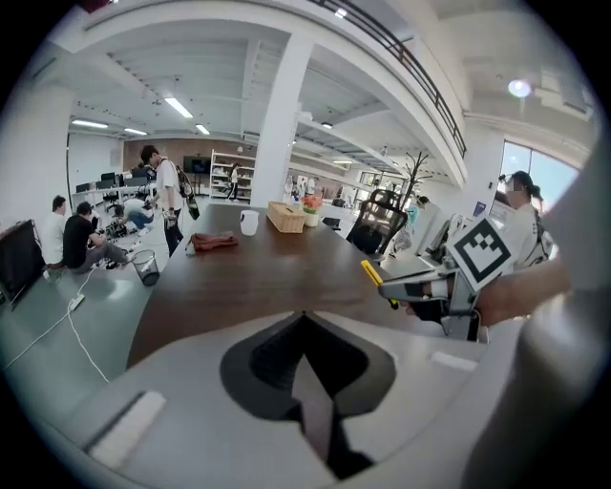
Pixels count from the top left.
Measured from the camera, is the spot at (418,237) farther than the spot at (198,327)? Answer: yep
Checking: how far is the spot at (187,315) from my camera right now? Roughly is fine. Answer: Looking through the camera, the spot at (187,315) is about 0.2 m away.
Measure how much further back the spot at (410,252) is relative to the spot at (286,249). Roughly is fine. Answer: In this image, the spot at (410,252) is behind the spot at (286,249) by roughly 3.4 m.
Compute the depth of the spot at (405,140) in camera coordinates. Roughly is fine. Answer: The camera is separated from the spot at (405,140) by 2.3 m.
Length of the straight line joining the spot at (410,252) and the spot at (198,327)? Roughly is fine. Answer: The spot at (198,327) lies at a distance from the spot at (410,252) of about 5.2 m.
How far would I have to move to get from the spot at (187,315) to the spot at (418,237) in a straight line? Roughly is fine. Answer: Taking depth into account, the spot at (187,315) and the spot at (418,237) are 5.4 m apart.
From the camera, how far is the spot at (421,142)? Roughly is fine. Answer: The distance between the lens and the spot at (421,142) is 2.1 m.
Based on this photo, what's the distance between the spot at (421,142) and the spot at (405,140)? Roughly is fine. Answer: As the crow flies, the spot at (421,142) to the spot at (405,140) is 0.4 m.
